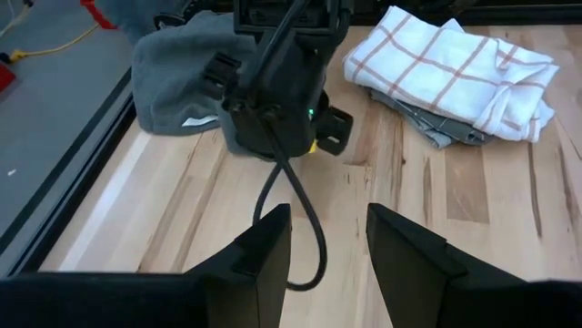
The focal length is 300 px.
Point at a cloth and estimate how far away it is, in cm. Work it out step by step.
Pixel: (461, 74)
Edge pixels: (364, 40), (546, 105)
Size in pixels = √((546 − 364)² + (105 − 40)²) = 193 px
Real size ≈ 24.4 cm
Depth = focal length × real size / size in pixels = 300 × 24.4 / 193 = 37.9 cm
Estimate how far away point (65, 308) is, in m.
0.037
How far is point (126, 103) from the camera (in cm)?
49.9
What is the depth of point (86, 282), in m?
0.035
